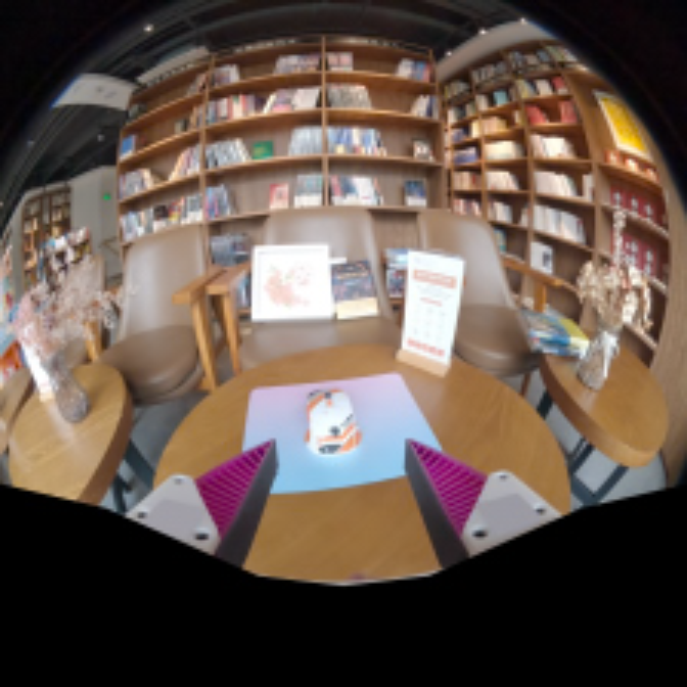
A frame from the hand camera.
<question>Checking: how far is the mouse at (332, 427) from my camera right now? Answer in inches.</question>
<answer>roughly 12.5 in</answer>
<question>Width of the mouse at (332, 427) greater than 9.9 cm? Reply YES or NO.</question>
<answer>NO</answer>
